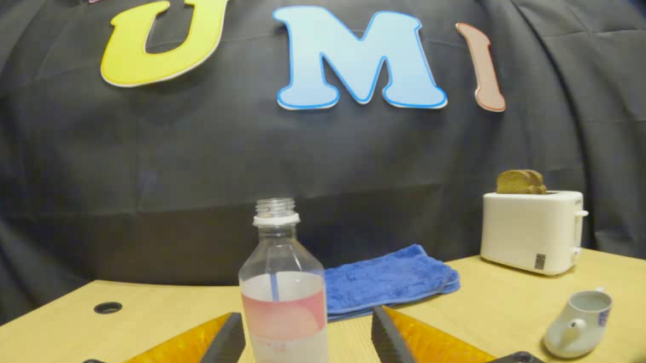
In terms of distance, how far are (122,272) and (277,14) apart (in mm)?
778

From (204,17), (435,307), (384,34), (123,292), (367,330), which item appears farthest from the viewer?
(384,34)

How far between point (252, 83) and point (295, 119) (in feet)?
0.416

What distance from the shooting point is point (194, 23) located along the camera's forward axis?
1.627 feet

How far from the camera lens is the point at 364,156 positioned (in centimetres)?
55.2

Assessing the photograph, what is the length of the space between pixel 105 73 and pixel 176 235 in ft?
1.551

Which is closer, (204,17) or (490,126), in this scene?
(204,17)

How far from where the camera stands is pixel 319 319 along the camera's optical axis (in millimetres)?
176

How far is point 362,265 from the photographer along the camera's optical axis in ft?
1.751

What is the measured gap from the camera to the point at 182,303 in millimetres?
412

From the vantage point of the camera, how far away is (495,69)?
0.657 meters

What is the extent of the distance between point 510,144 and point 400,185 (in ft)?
1.363

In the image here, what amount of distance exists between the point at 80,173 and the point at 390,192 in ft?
2.257

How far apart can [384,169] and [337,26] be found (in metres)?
0.407

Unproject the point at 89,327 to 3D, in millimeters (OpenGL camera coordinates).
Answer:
(-380, -269, -257)

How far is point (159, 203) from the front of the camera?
0.470 meters

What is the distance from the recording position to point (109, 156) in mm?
446

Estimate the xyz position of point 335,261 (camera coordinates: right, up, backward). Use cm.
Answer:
(2.8, -18.9, -54.4)

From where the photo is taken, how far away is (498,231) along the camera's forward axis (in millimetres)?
509

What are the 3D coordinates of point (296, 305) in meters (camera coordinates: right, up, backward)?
(-0.016, -0.095, -0.167)

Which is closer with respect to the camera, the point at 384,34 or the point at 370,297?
the point at 370,297

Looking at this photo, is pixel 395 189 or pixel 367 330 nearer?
pixel 367 330

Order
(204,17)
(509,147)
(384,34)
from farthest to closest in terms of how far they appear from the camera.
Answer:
(509,147) > (384,34) > (204,17)
